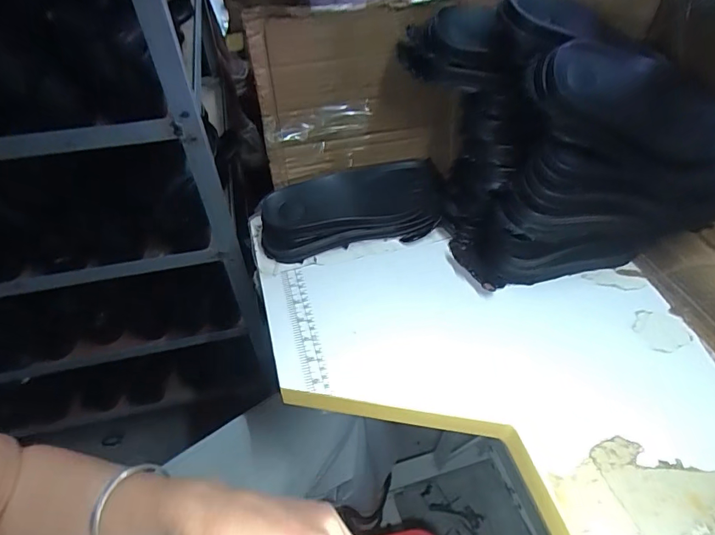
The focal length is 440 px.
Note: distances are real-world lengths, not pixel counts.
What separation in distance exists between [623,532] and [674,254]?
0.351 metres

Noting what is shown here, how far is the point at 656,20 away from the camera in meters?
0.532

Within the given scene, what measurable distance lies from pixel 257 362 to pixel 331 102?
67.5 centimetres

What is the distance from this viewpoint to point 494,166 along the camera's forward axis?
506 millimetres

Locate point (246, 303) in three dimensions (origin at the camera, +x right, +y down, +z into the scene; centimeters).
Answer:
(-22.9, 7.4, 90.0)

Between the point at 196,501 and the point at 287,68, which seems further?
the point at 287,68

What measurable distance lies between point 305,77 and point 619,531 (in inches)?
22.26

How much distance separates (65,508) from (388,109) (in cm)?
52.4

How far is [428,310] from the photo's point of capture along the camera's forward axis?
1.862 ft

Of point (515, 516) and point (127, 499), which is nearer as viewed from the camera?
point (127, 499)

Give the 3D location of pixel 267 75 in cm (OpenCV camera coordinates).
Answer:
(-11.1, -23.7, 53.9)

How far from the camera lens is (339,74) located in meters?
0.551

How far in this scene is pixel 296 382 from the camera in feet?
1.428

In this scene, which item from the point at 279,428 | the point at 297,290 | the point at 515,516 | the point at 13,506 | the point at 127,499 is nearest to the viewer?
the point at 127,499

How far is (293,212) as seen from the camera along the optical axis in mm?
555

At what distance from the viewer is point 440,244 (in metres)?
0.564

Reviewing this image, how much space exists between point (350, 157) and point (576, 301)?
13.58 inches

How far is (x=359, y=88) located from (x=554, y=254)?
1.042ft

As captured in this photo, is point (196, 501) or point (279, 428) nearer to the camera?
point (196, 501)

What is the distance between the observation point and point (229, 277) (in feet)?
2.673

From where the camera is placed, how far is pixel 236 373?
1053mm

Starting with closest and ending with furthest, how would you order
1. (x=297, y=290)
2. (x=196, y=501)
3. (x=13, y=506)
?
1. (x=196, y=501)
2. (x=13, y=506)
3. (x=297, y=290)

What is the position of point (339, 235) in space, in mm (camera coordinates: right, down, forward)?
(-22, -40, 549)
